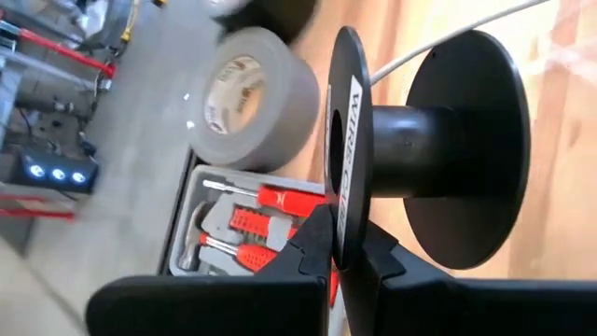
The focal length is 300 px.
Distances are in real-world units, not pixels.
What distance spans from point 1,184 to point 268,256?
2.512 metres

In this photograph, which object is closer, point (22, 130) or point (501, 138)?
point (501, 138)

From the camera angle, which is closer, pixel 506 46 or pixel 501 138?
pixel 501 138

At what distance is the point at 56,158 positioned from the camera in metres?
2.115

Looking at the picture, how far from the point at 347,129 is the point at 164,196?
6.410 feet

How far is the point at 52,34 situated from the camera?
2.674 m

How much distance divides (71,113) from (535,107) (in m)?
3.600

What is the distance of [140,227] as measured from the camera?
1883 mm

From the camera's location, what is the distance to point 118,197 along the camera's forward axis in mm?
2115

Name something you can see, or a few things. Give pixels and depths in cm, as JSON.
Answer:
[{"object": "black spool", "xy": [438, 148], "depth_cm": 9.9}]

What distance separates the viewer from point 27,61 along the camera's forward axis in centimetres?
242.2

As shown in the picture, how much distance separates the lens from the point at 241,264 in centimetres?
28.8

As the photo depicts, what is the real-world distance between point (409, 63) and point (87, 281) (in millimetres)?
2534

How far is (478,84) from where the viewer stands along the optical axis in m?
0.093

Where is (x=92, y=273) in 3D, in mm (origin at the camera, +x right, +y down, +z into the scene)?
(-1424, 702, 2036)

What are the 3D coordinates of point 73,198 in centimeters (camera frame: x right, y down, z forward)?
(-182.1, 21.8, 238.0)

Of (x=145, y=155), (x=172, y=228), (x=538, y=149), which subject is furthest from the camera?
(x=145, y=155)

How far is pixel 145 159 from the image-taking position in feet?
6.781
